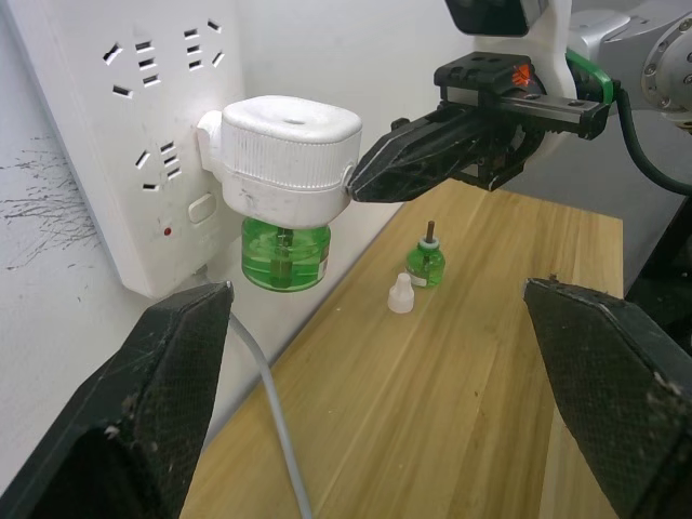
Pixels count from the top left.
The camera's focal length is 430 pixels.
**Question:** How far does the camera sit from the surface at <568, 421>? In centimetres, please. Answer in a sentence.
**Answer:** Relative to the camera, the surface at <568, 421> sits at a depth of 8.6cm.

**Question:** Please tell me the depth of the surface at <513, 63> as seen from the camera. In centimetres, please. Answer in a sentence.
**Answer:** Measured from the camera, the surface at <513, 63> is 20.4cm away.

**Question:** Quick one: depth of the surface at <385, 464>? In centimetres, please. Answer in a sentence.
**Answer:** The distance between the lens and the surface at <385, 464> is 34.1cm.

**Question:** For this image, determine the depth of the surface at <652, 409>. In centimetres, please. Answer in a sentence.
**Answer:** From where the picture was taken, the surface at <652, 409> is about 6.2cm away.

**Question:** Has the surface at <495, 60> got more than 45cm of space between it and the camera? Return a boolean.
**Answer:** False

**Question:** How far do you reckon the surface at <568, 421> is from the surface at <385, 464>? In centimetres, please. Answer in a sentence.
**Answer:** The estimated distance from the surface at <385, 464> to the surface at <568, 421> is 28.8cm.

